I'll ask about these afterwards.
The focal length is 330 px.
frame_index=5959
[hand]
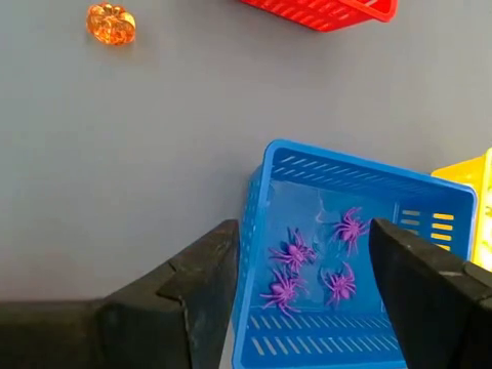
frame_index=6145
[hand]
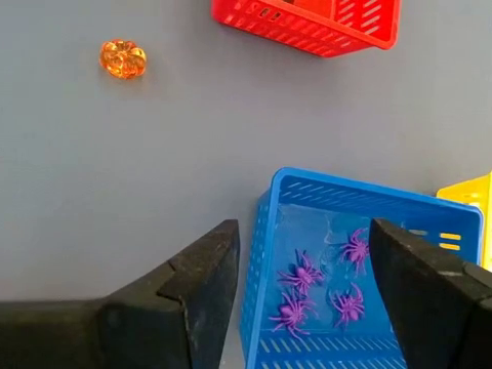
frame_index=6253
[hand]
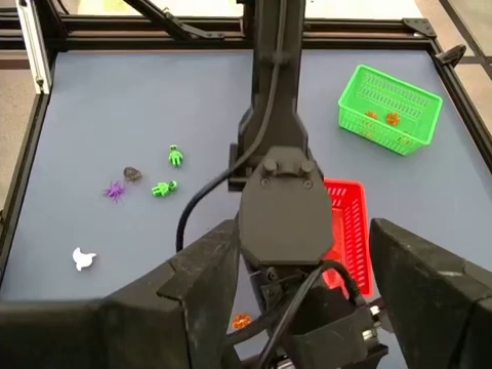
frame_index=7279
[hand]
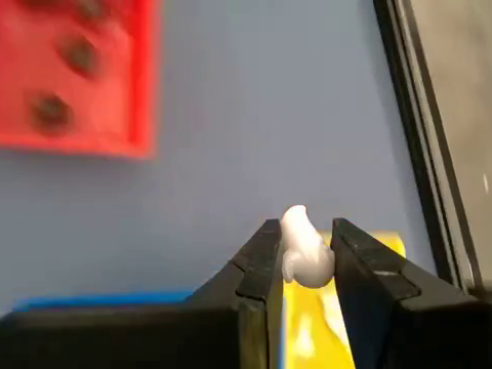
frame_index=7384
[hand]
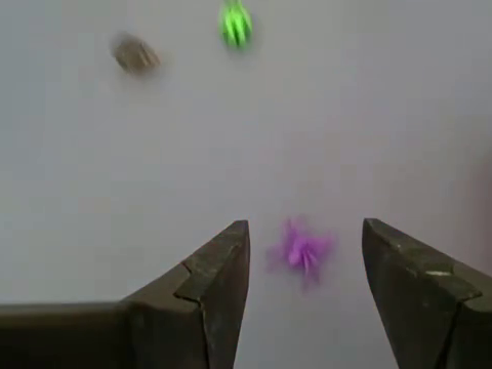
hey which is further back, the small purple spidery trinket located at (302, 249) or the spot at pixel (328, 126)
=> I'd go with the spot at pixel (328, 126).
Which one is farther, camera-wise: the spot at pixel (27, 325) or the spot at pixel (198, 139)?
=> Farther: the spot at pixel (198, 139)
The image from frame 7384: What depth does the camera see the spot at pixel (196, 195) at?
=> That's 17.8 cm.
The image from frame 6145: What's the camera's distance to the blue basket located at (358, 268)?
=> 23.8 cm from the camera.
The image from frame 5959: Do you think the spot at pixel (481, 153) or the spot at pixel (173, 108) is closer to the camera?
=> The spot at pixel (173, 108) sits closer.
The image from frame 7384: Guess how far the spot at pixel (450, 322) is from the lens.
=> Roughly 5.9 cm.
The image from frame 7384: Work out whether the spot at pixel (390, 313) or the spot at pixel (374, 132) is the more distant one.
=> The spot at pixel (374, 132).
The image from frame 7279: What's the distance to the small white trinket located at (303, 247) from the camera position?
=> The camera is 9.8 cm from the small white trinket located at (303, 247).
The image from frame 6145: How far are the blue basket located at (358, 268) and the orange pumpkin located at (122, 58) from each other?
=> It comes to 20.4 cm.
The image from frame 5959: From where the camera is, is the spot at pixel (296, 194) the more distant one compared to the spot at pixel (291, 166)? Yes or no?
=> Yes.
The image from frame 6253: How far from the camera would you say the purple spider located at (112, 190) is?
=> Roughly 48.4 cm.
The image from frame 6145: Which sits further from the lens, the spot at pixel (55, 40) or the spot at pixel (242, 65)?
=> My answer is the spot at pixel (242, 65).
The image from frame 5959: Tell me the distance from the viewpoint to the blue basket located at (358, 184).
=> I'd estimate 21.4 cm.
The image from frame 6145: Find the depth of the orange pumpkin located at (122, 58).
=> 18.6 cm or so.
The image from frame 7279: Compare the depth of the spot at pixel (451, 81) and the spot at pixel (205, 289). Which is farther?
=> The more distant is the spot at pixel (451, 81).
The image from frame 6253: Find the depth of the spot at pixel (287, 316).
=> The spot at pixel (287, 316) sits about 20.1 cm away.
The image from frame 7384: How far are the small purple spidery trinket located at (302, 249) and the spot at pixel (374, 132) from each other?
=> Looks like 8.0 cm.
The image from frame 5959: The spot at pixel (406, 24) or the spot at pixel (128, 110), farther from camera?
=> The spot at pixel (406, 24) lies farther out.
